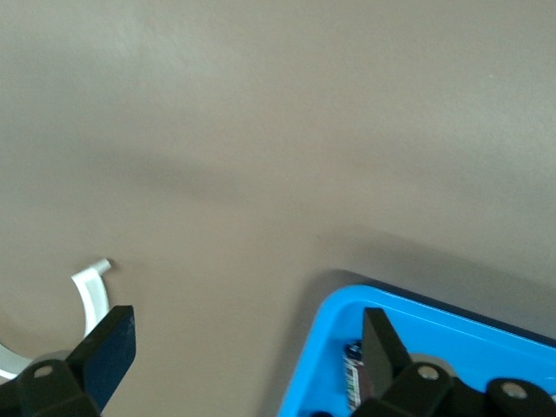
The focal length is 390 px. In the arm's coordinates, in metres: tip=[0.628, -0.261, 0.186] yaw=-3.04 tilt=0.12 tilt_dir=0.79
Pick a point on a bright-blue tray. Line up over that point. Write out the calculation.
Bright-blue tray: pixel (483, 352)
Going straight down, the gripper lands at: (281, 215)
Gap right in the image ≈ 0.185 m
Gap up in the image ≈ -0.129 m
Image right, in the arm's axes = (cos(yaw), sin(yaw)) = (cos(-3.04), sin(-3.04)) = (-0.995, -0.101)
Image up, in the arm's axes = (-sin(yaw), cos(yaw)) = (0.101, -0.995)
Move = gap right × image right + gap up × image up = 0.185 × (-0.995, -0.101) + (-0.129) × (0.101, -0.995) = (-0.197, 0.110) m
New position = tip + move = (0.628, -0.261) + (-0.197, 0.110) = (0.431, -0.151) m
Distance to move = √((-0.197)² + 0.110²) = 0.226 m
Already lined up (within 0.02 m)? 0.226 ≥ 0.02, so no
